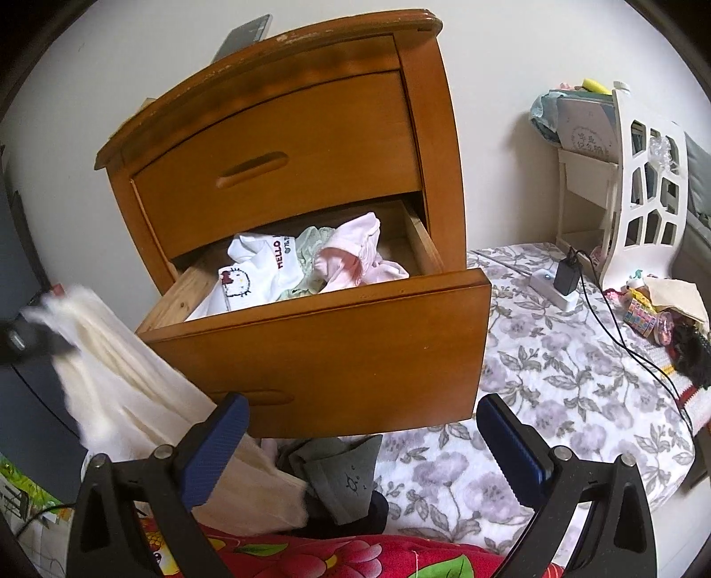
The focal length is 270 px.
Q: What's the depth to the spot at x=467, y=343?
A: 16.6 centimeters
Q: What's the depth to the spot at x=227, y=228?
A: 32.4 centimeters
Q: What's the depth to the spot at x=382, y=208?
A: 41.7 centimeters
